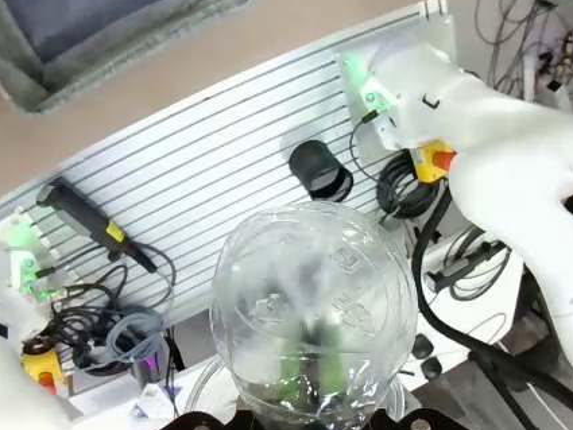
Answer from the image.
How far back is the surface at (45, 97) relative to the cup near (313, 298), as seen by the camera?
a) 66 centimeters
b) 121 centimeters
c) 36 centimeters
c
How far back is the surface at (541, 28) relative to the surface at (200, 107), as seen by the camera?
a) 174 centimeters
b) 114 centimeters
b
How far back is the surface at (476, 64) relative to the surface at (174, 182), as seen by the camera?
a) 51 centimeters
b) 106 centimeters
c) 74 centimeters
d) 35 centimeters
b
